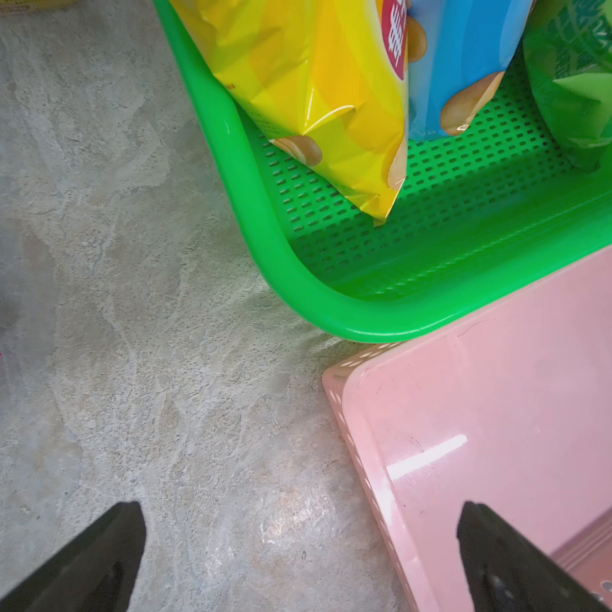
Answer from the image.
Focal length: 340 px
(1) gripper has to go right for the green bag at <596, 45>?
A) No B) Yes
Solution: B
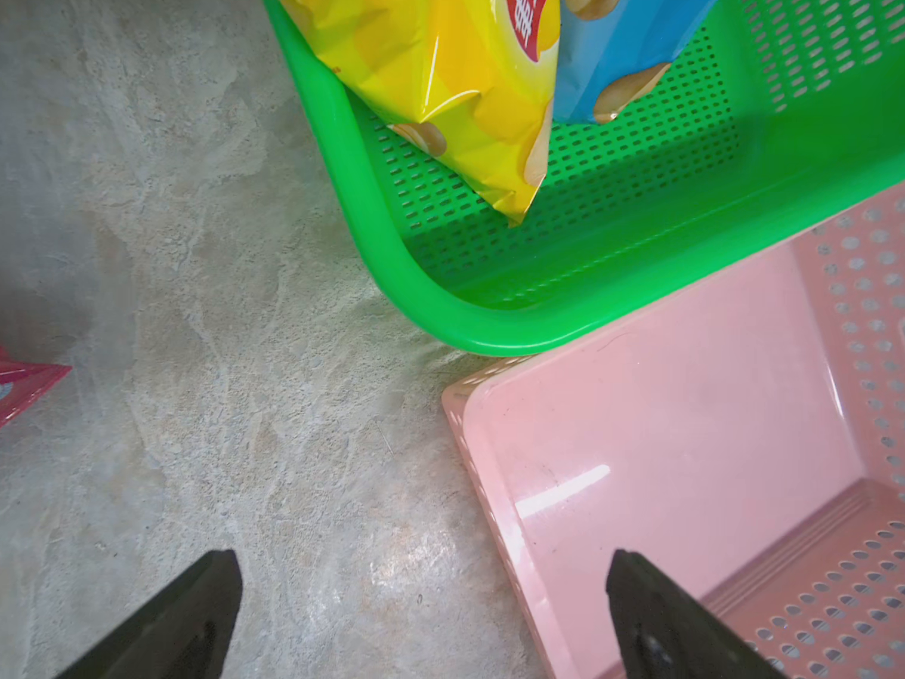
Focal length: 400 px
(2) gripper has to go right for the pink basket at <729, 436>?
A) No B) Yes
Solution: B
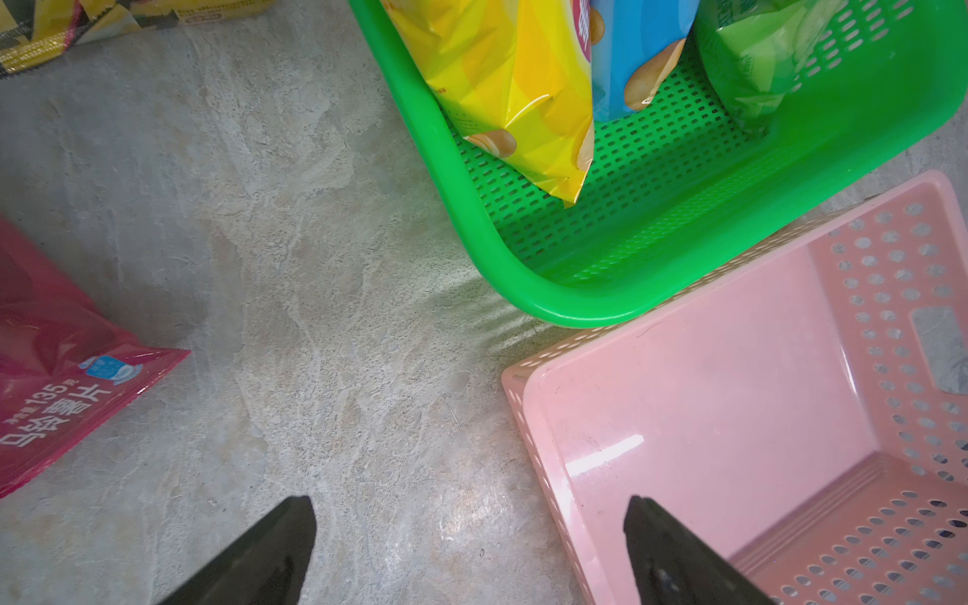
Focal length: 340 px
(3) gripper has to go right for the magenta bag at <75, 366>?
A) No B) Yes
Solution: A
